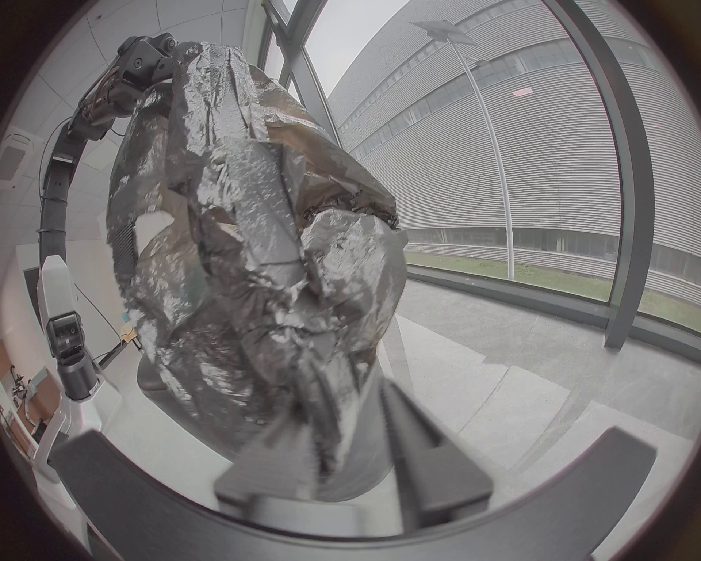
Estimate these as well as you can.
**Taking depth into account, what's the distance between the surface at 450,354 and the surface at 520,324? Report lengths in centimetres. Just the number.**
26.8

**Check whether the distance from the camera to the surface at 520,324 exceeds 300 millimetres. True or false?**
True

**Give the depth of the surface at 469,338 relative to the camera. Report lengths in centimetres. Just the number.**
54.8

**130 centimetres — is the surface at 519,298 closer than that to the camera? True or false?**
True

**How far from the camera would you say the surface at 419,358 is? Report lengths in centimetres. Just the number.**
57.1

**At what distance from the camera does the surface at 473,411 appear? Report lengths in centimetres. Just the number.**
34.6

